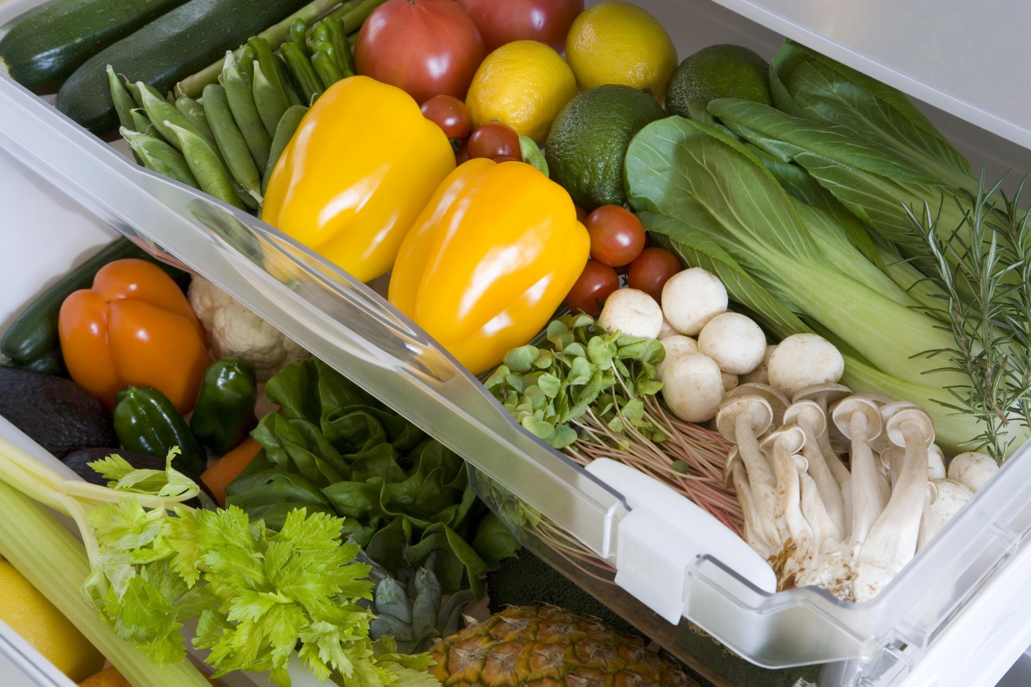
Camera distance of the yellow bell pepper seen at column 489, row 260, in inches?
The z-distance from the camera to the yellow bell pepper seen at column 489, row 260 is 26.1in.
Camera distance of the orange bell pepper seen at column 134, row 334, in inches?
The z-distance from the camera to the orange bell pepper seen at column 134, row 334 is 31.4in.
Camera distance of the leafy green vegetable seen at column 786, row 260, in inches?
The z-distance from the camera to the leafy green vegetable seen at column 786, row 260 is 27.1in.
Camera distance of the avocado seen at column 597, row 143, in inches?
The z-distance from the camera to the avocado seen at column 597, row 143 is 28.6in.
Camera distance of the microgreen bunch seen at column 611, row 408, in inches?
The z-distance from the camera to the microgreen bunch seen at column 611, row 408 is 26.3in.
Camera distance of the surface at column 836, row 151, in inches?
The z-distance from the camera to the surface at column 836, row 151 is 27.3in.
